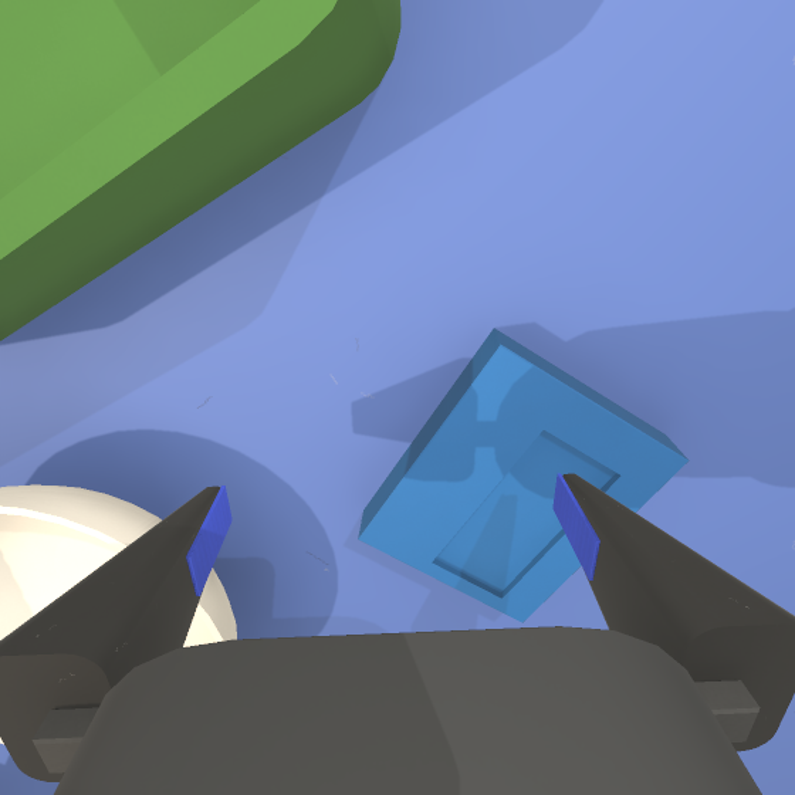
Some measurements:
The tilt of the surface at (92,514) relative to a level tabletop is 80 degrees.
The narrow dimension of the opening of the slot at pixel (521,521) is 3.3 cm.
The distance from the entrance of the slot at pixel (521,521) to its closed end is 0.3 cm.
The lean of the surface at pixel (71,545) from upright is 90 degrees.
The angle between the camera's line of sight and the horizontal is 65 degrees.
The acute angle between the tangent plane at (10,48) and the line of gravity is 90 degrees.
